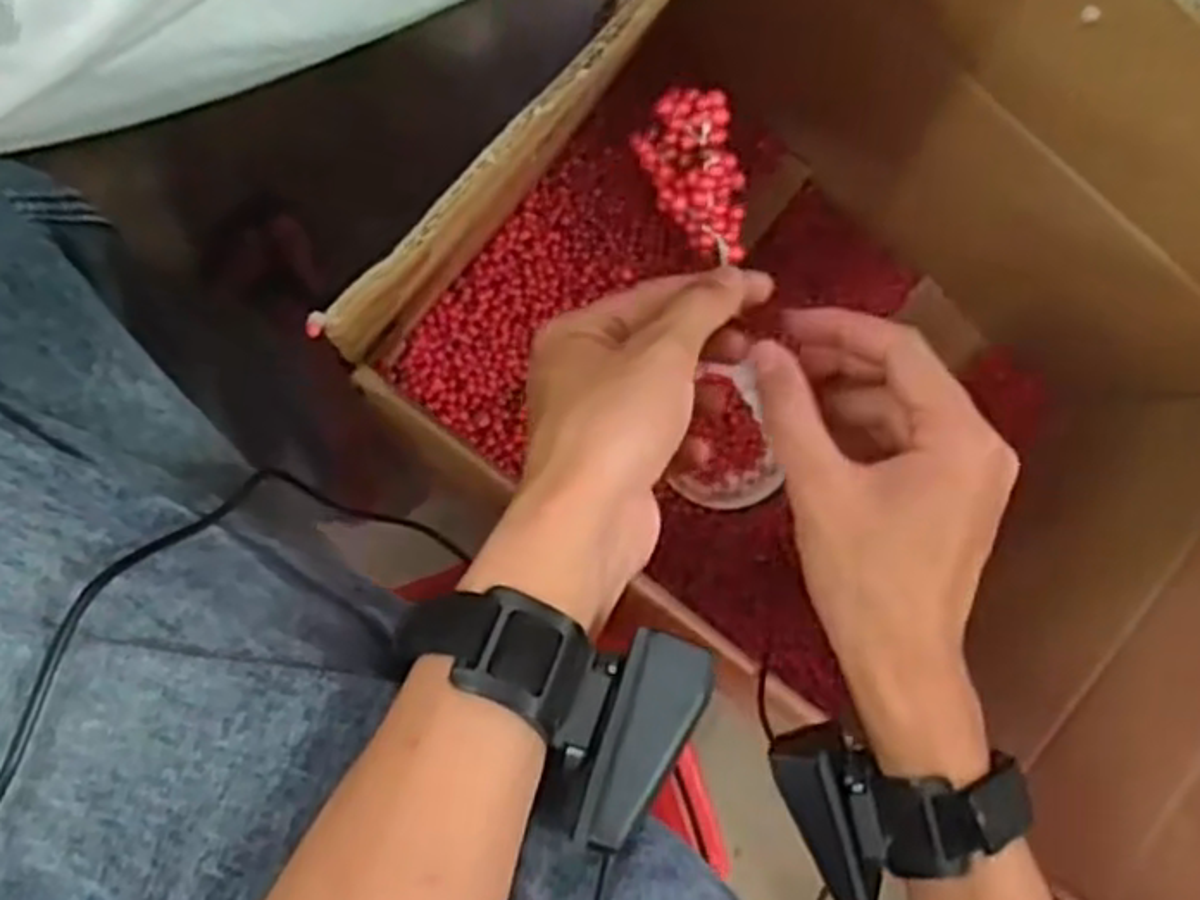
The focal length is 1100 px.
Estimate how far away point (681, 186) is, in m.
0.435
